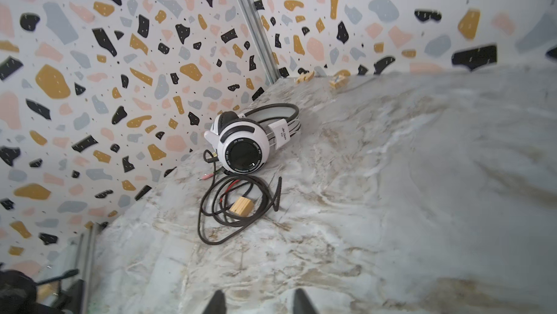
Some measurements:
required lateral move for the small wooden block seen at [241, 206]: left
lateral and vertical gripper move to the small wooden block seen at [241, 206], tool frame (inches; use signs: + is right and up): [-1.0, -4.0]
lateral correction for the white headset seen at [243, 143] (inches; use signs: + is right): -0.9
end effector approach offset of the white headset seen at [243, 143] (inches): 11.3
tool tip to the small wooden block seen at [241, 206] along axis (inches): 9.0
